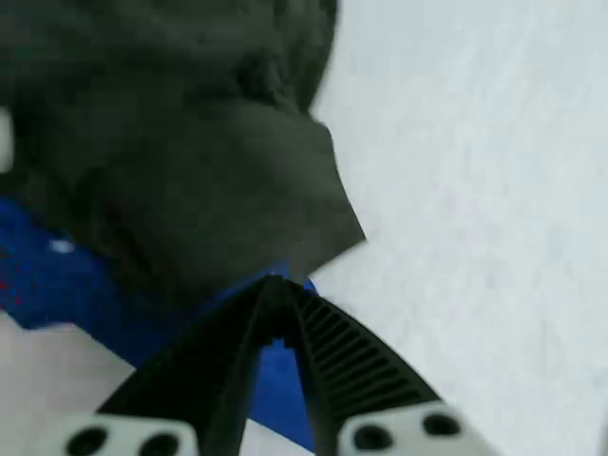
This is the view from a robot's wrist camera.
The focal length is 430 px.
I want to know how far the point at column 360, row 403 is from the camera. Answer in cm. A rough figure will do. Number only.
8

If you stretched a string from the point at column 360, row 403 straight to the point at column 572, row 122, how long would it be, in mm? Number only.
181

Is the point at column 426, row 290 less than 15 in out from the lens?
yep

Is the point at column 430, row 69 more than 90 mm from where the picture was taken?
yep

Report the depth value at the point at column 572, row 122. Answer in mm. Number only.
197

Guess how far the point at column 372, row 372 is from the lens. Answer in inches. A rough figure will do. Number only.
3

